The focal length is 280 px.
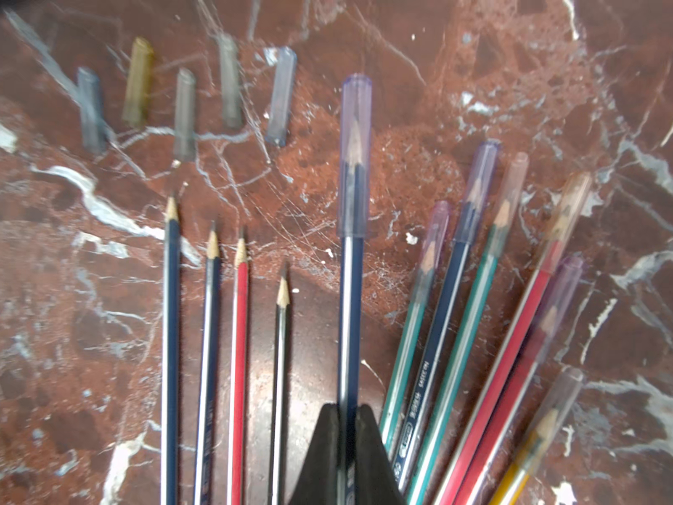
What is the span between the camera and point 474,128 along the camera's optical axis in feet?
0.46

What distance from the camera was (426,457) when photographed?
0.417ft

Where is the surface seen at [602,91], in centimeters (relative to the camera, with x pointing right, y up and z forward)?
(12.9, 7.2, 13.4)

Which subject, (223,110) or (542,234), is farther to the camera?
(223,110)

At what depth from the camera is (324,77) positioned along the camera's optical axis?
0.511ft

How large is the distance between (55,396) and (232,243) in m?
0.13

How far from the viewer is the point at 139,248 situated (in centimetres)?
16.4

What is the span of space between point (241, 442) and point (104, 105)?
19.8 cm

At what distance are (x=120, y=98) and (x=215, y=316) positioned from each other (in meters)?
0.14

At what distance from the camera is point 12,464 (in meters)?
0.17

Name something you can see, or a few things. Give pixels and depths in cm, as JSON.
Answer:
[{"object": "blue pencil", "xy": [351, 306], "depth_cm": 9.2}]

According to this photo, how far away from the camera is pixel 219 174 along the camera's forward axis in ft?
0.53

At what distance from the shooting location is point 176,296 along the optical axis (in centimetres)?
15.5

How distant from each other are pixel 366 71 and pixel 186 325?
0.16 m

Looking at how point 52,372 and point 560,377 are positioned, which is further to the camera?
point 52,372

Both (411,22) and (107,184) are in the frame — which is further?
(107,184)

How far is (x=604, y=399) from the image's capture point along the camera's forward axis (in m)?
0.12

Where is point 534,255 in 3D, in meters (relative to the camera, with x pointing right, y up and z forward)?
(0.094, -0.001, 0.132)
